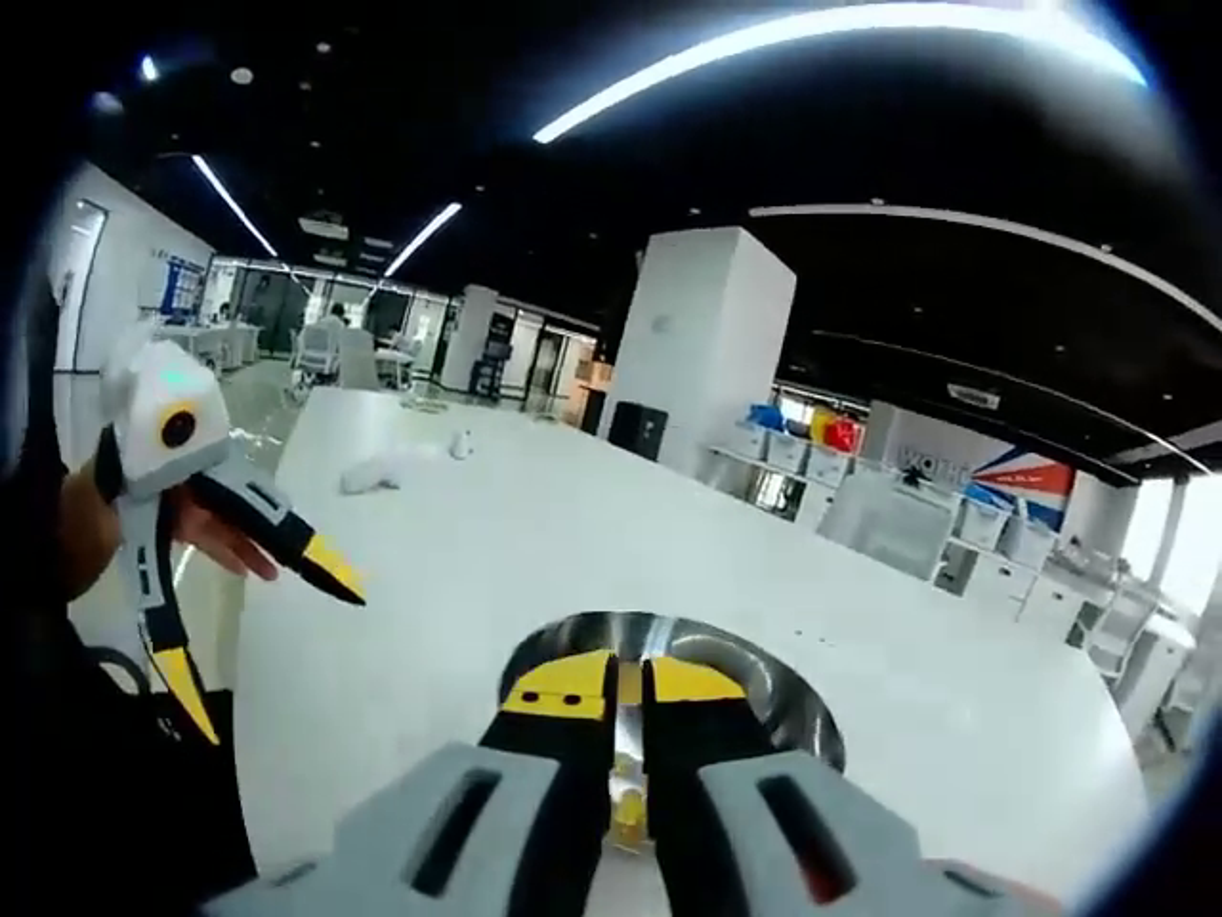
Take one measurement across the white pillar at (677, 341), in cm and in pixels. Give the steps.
Real size ≈ 140.4 cm
Opposite edges: (625, 327), (776, 367)
Apparent size = √((776 - 625)² + (367 - 327)²) = 156 px
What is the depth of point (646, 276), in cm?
342.2
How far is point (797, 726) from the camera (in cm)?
18.9
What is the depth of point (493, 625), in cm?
35.2
